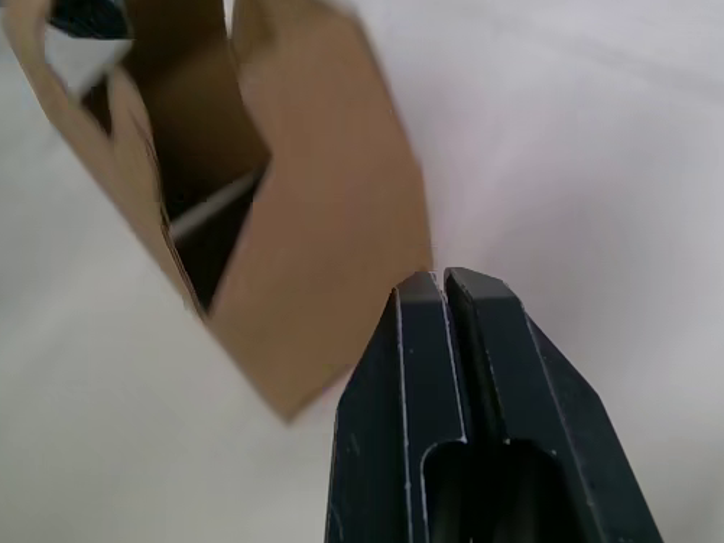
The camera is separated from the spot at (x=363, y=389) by 7 cm.
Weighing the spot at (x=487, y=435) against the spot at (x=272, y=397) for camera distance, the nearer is the spot at (x=487, y=435).
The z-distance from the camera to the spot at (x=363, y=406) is 6 cm.
